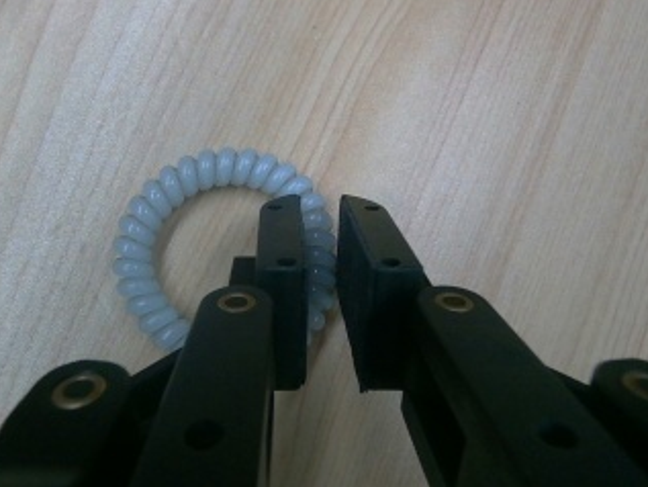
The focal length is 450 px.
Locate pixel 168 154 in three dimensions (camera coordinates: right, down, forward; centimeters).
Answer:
(-3.9, -2.2, 10.7)

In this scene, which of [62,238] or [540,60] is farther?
[540,60]

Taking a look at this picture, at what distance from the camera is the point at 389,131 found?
0.117 meters

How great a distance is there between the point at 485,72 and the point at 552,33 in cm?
2.4

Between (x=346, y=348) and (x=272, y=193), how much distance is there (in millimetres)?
41

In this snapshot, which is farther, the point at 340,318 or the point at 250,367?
the point at 340,318

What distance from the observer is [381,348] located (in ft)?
0.272

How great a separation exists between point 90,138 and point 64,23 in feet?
0.100

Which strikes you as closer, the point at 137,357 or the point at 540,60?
the point at 137,357

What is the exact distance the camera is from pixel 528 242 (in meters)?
0.121

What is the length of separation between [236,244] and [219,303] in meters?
0.037

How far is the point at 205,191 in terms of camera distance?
0.339 ft

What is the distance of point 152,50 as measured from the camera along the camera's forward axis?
10.9 centimetres

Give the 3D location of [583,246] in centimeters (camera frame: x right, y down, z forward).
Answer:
(6.9, 0.1, 12.4)

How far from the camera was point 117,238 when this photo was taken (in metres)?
0.098

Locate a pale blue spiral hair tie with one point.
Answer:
(207,238)

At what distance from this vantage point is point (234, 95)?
0.111 meters

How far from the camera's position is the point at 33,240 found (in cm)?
10.0
